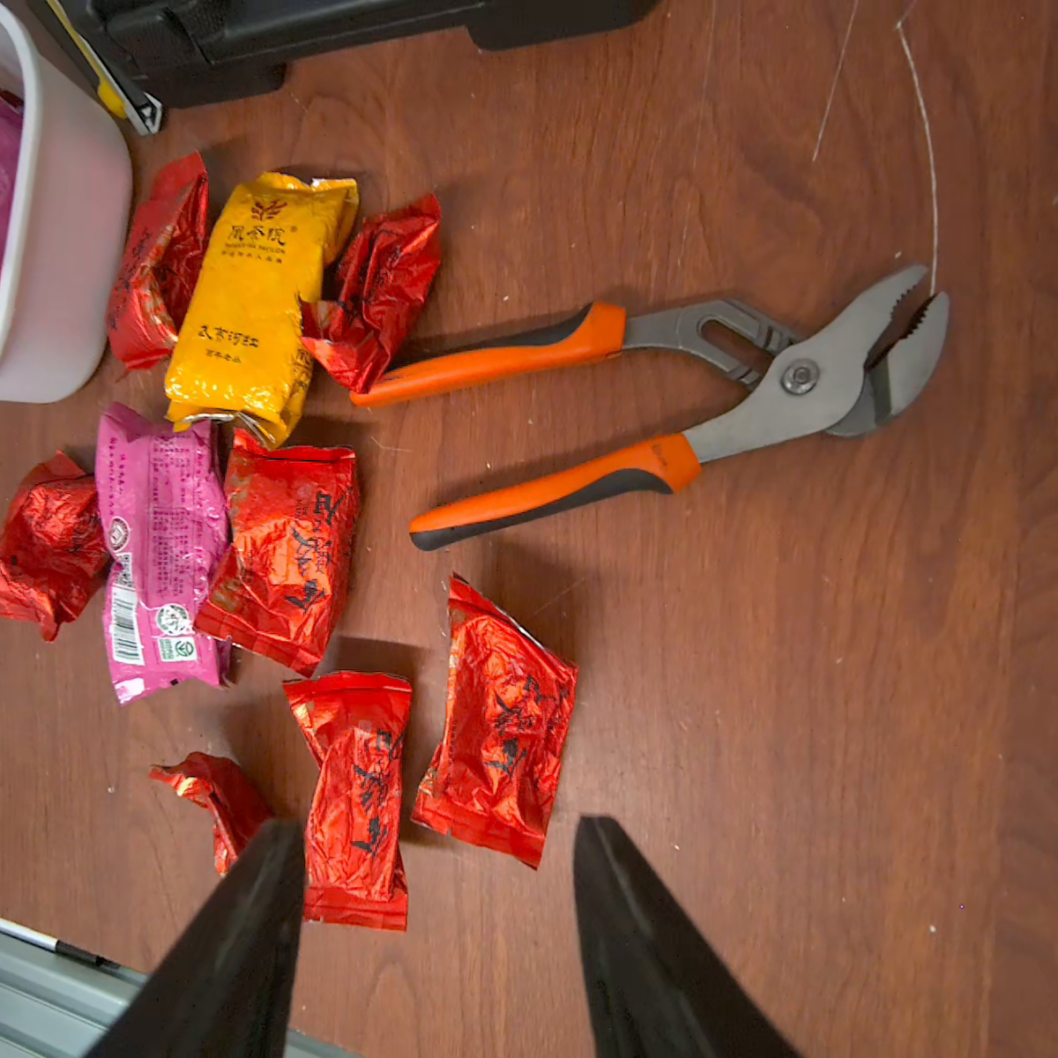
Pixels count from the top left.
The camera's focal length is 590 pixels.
the red tea bag @ (491, 780) - width = 4.6 cm.
the red tea bag @ (491, 780) vs the pliers farther = The red tea bag.
